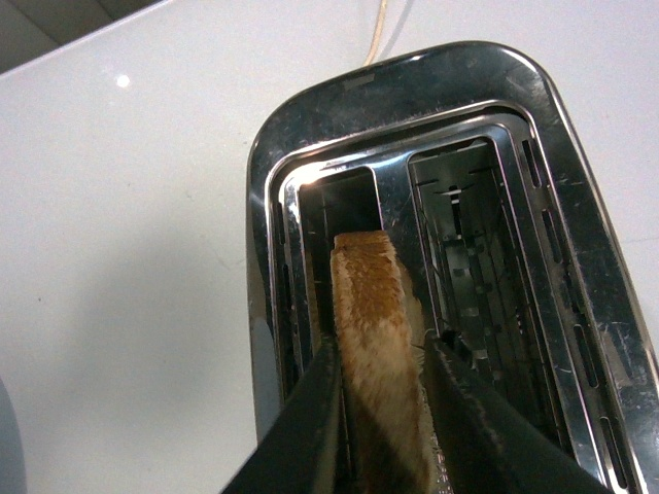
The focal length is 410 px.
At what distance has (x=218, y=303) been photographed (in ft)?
1.36

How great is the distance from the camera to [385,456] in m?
0.10

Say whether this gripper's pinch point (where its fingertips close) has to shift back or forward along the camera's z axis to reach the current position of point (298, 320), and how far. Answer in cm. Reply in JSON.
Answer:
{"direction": "forward", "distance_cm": 7.9}

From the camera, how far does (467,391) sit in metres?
0.08

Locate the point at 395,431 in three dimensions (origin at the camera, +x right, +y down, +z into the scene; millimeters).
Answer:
(16, 43, 98)

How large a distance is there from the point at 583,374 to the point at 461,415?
0.286 ft

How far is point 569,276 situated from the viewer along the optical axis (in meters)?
0.15

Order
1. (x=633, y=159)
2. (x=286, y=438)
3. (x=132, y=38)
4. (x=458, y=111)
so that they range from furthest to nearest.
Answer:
(x=132, y=38) > (x=633, y=159) > (x=458, y=111) > (x=286, y=438)

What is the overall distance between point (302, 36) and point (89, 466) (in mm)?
517

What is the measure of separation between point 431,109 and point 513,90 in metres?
0.03

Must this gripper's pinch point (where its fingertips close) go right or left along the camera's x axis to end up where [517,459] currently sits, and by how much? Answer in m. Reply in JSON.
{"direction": "right", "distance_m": 0.021}

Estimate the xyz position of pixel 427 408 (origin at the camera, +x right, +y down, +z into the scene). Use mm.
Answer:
(24, 38, 100)

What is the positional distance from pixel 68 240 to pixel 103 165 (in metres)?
0.10

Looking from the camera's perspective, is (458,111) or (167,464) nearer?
(458,111)

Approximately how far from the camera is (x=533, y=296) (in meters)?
0.15

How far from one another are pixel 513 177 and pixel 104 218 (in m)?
0.48

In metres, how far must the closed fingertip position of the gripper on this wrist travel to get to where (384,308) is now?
0.02

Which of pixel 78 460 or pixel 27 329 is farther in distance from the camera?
pixel 27 329

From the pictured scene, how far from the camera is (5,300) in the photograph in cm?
51.6

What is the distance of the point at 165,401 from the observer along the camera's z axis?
0.41 m

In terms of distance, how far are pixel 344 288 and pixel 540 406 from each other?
0.10 metres

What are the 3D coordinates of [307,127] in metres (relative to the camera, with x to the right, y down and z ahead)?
(-0.012, -0.061, 0.200)

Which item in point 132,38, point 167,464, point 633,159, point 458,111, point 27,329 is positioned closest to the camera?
point 458,111

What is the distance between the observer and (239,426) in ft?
1.25

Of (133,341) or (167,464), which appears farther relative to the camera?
(133,341)

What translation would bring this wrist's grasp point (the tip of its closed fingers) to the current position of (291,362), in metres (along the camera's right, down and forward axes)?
(-0.025, 0.025, 0.074)

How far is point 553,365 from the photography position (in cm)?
14.5
